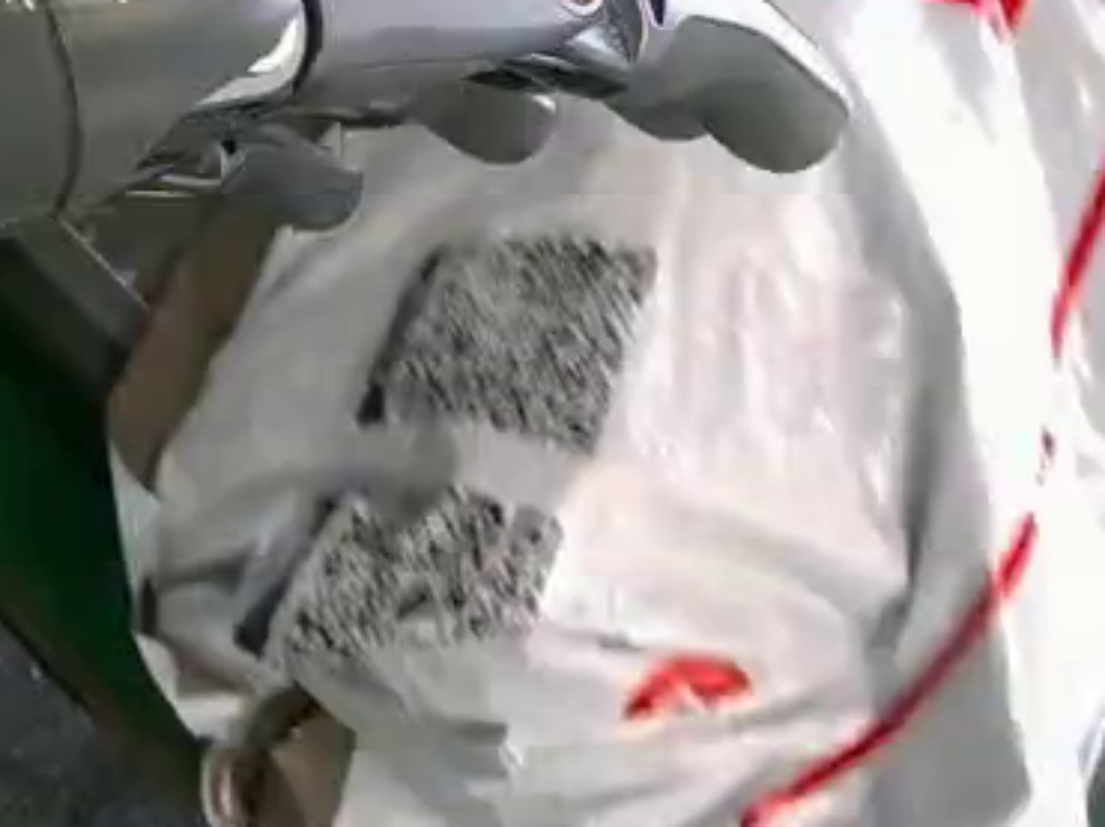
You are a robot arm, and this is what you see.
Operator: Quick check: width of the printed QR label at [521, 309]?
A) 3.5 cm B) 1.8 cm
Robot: A) 3.5 cm
